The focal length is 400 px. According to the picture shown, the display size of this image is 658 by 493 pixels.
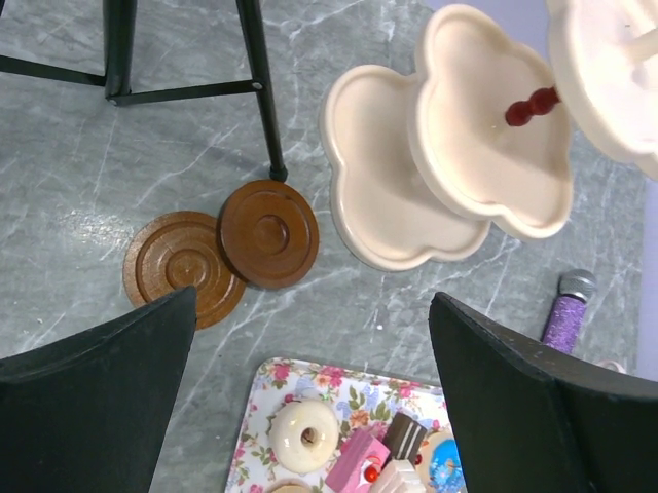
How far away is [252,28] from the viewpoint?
22.5 cm

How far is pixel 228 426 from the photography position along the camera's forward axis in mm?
382

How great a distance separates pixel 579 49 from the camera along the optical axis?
0.250 meters

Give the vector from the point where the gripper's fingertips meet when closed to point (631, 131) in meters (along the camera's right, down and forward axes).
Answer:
(0.208, -0.096, 0.115)

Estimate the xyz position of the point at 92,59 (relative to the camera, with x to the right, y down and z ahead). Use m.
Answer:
(-0.209, -0.169, 0.354)

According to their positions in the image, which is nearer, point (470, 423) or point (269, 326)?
point (470, 423)

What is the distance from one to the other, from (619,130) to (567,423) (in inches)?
10.33

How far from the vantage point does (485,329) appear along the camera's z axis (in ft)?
0.338

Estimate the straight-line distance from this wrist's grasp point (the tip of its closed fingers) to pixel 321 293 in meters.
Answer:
0.293

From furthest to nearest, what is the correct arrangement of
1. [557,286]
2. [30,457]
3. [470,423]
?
[557,286] → [470,423] → [30,457]

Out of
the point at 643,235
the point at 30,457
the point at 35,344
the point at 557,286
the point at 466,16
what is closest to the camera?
the point at 30,457

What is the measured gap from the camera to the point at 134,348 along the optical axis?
101mm

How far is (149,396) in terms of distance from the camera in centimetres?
11.0

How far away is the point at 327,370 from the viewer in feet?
1.386

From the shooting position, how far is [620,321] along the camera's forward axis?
72.6 cm

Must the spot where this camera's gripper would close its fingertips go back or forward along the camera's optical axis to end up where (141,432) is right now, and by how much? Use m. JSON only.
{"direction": "back", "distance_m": 0.044}

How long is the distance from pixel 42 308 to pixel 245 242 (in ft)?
0.567

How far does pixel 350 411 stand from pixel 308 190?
24.7 cm

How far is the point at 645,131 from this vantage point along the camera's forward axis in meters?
0.281

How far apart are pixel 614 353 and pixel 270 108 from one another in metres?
0.746

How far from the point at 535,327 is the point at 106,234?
587mm

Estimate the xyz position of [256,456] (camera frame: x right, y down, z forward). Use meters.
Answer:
(-0.069, 0.202, 0.389)

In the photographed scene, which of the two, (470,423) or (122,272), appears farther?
(122,272)

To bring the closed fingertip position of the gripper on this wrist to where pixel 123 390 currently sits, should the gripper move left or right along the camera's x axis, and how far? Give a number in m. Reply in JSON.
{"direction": "left", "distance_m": 0.043}

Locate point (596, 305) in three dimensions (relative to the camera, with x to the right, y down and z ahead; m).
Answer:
(0.470, 0.099, 0.694)

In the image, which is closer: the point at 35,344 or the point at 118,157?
the point at 35,344

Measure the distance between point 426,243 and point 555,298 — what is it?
0.937 ft
